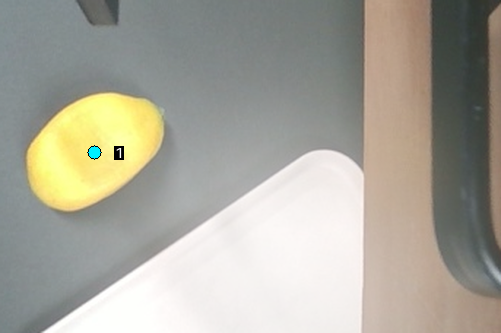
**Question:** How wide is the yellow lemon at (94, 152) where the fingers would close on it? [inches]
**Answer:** Roughly 2.1 in.

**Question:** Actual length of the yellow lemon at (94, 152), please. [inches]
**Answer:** Roughly 3.2 in.

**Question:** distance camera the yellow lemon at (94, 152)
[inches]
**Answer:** Roughly 12.3 in.

